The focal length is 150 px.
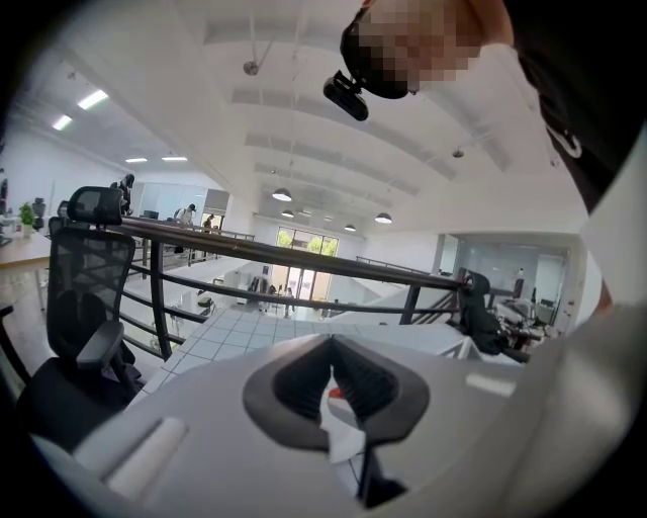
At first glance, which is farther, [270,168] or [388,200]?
[388,200]

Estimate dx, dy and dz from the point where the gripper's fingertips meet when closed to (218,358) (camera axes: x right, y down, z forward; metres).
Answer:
(-0.262, 0.179, 0.162)

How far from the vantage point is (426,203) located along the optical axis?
425.2 cm

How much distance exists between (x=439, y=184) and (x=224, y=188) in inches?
248.56

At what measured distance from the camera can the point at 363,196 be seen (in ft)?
17.886

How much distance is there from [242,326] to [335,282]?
5.961m

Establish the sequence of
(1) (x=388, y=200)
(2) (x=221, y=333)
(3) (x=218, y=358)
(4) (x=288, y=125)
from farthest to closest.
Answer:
(1) (x=388, y=200)
(4) (x=288, y=125)
(2) (x=221, y=333)
(3) (x=218, y=358)

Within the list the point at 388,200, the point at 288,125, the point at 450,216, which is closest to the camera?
the point at 288,125

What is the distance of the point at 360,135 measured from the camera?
2826 mm

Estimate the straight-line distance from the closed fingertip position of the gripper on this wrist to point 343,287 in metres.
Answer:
6.393

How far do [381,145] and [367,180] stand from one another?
161.4 cm

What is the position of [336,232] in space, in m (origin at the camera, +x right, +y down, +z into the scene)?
(0.358, -1.211, 6.701)

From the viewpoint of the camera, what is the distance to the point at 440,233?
3.770 m

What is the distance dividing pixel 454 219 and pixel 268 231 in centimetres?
665.9

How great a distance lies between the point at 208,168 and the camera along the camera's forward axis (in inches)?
96.74

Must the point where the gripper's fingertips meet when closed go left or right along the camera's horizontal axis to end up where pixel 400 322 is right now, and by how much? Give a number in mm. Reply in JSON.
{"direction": "right", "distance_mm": 440}

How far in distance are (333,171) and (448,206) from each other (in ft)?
11.965

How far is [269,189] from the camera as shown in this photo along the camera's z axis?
19.385 feet

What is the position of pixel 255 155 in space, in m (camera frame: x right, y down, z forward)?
(-2.311, -3.306, 4.009)

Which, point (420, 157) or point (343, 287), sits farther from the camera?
point (343, 287)

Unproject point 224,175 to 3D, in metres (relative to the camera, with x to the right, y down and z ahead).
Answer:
(-2.617, -2.129, 3.141)

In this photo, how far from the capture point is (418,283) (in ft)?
2.574

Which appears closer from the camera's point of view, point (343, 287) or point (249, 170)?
point (249, 170)

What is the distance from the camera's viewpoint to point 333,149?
3.591 metres

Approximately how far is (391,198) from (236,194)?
5.504 meters

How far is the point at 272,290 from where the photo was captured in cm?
623.5

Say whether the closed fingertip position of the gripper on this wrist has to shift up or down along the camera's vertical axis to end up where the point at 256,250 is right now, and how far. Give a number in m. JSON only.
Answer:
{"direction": "up", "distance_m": 0.090}
